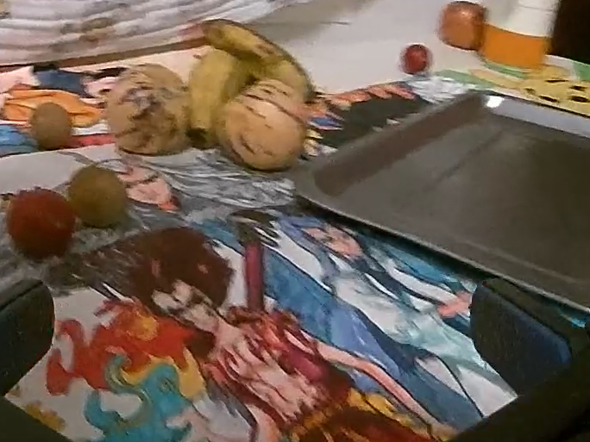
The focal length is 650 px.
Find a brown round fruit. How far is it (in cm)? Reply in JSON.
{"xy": [97, 194], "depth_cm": 28.7}
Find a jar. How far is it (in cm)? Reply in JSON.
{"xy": [518, 25], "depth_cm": 69.3}
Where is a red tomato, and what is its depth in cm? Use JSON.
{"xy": [40, 219], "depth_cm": 25.5}
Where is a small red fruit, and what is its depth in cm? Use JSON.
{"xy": [417, 54], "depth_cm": 63.7}
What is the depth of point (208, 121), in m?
0.397
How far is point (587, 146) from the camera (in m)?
0.473
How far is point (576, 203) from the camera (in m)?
0.371
